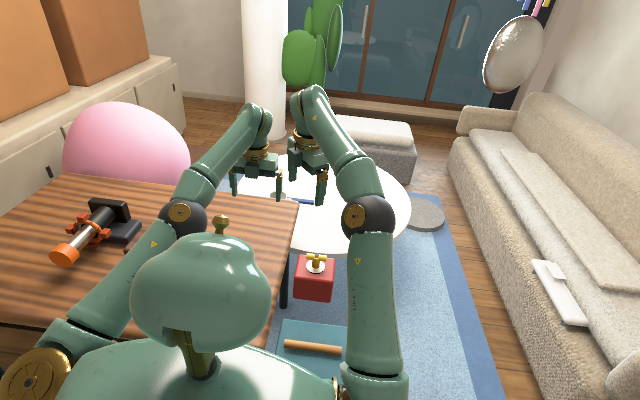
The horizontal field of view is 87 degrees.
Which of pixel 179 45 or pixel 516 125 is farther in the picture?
pixel 179 45

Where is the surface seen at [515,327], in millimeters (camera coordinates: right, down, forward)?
(1159, 756, 2023)

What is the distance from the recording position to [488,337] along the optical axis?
2.02 metres

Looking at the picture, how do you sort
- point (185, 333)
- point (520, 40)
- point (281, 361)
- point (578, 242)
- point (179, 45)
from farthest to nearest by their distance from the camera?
point (179, 45)
point (520, 40)
point (578, 242)
point (281, 361)
point (185, 333)

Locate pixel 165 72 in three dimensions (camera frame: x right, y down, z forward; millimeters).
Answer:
(-1445, -1193, 3190)

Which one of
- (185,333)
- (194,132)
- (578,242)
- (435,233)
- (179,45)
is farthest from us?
(179,45)

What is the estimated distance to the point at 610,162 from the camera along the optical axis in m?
2.11

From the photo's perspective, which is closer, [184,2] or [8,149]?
[8,149]

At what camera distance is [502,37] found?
3108mm

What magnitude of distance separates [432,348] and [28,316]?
181.3 centimetres

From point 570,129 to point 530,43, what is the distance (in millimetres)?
1054

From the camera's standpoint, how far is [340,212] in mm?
1988

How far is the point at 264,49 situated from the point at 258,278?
328.1cm

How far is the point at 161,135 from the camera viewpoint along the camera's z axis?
1.83 metres

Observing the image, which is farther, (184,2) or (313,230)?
(184,2)

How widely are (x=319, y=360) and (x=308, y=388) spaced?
633mm

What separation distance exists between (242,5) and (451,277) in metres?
2.95

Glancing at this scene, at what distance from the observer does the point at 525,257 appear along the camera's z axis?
80.92 inches

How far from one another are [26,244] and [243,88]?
377.6 cm

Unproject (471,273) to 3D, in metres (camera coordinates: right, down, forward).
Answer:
(1.085, 0.526, 2.442)

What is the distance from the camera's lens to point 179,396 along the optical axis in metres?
0.42

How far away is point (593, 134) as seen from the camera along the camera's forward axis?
2.35 metres

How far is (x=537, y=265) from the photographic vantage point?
1896 millimetres
